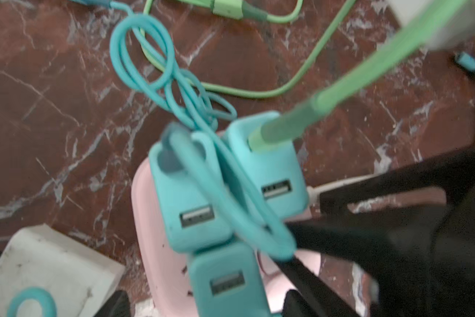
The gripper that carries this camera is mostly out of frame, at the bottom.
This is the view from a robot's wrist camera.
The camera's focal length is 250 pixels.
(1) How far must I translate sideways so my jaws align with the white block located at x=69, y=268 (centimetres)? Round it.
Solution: Left 7cm
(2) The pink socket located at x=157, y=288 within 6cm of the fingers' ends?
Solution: Yes
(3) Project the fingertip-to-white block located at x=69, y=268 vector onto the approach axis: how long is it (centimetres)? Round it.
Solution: Approximately 3cm
